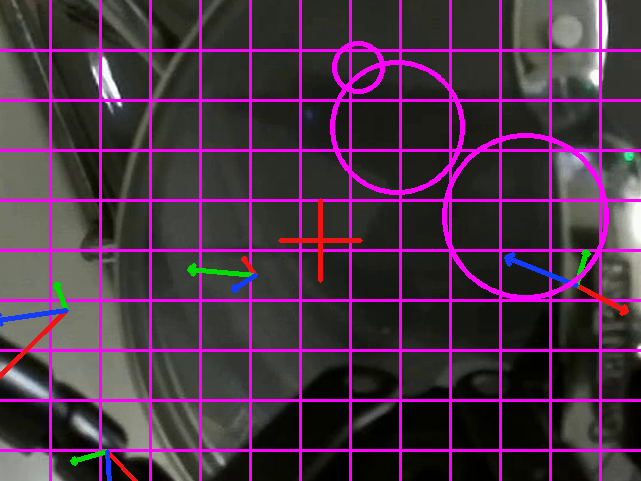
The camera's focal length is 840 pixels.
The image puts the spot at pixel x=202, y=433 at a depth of 21 cm.
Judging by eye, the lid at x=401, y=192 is 19 cm from the camera.
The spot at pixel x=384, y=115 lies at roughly 18 cm from the camera.
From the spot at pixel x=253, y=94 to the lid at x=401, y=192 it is 4 cm.
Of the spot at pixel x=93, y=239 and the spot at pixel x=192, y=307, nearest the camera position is the spot at pixel x=192, y=307.
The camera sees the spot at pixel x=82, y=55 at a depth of 31 cm.
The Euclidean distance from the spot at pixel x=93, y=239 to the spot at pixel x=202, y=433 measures 14 cm.
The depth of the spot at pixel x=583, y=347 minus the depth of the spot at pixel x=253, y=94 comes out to -4 cm.
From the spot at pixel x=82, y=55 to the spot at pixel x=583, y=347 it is 23 cm.
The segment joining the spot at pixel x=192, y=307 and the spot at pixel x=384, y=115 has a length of 6 cm.
